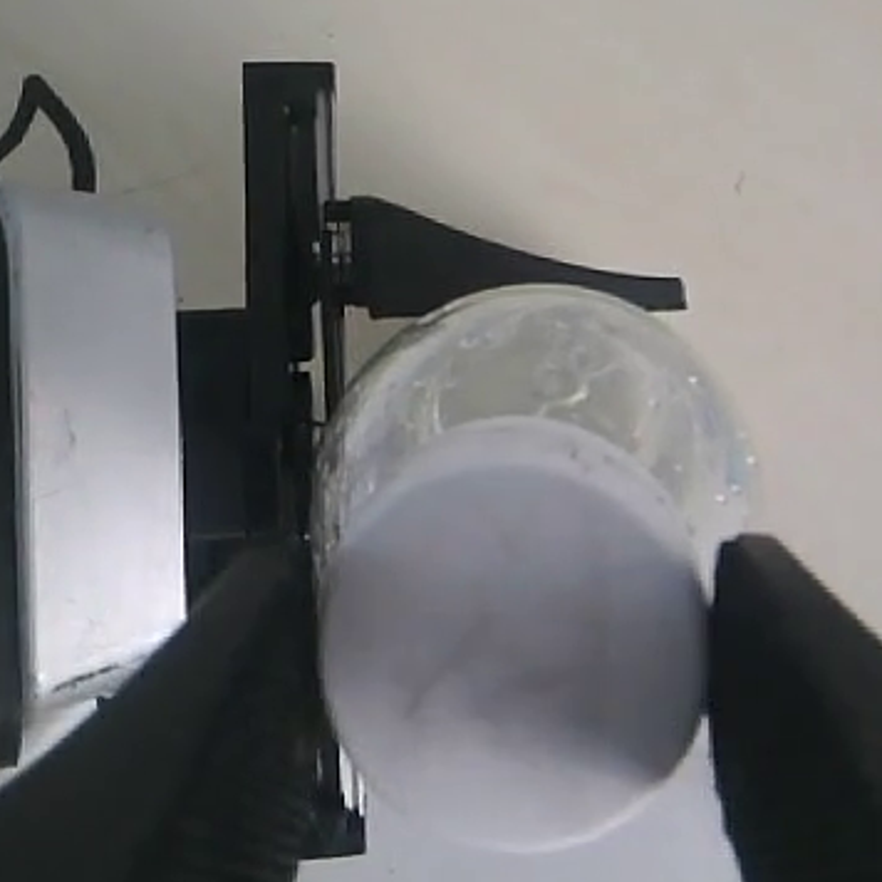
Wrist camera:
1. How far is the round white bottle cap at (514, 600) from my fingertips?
1.5 cm
